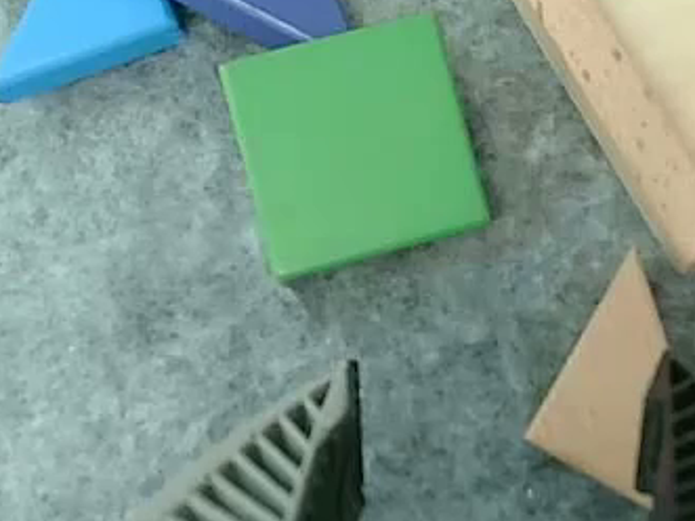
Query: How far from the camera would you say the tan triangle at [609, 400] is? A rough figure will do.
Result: 0.13 metres
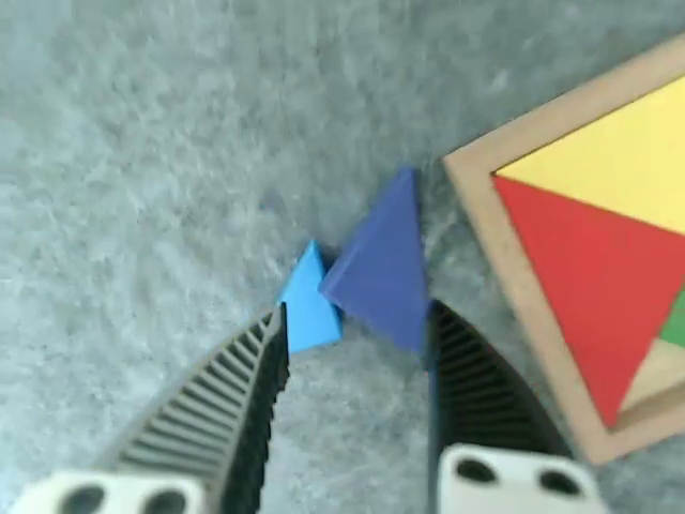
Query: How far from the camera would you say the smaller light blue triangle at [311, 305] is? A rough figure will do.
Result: 0.15 metres
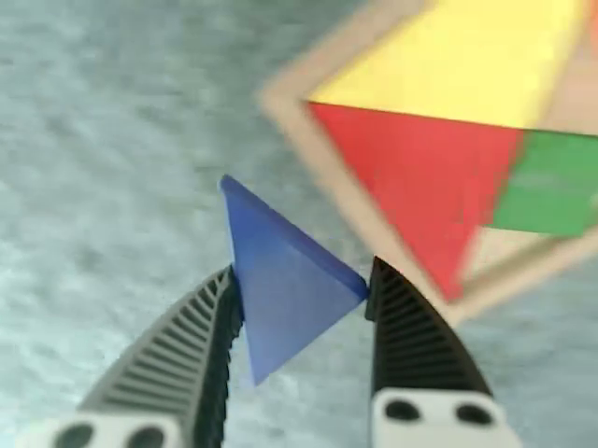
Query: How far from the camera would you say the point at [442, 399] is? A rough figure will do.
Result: 0.08 metres
